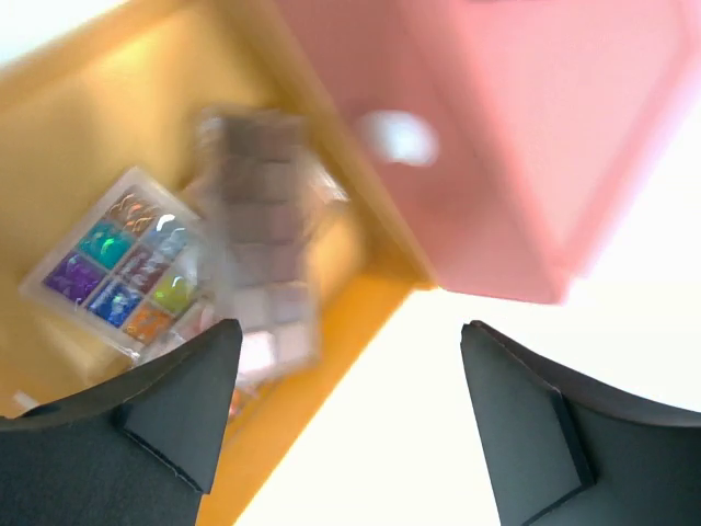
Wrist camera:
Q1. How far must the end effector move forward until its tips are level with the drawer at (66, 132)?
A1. approximately 96 millimetres

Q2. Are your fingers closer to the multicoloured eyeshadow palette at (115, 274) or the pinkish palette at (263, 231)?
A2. the pinkish palette

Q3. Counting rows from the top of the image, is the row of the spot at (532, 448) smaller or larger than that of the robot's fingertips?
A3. larger

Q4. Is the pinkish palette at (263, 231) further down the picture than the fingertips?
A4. no

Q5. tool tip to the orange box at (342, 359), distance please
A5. approximately 85 millimetres

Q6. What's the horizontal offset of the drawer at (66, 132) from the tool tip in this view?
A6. left by 131 millimetres

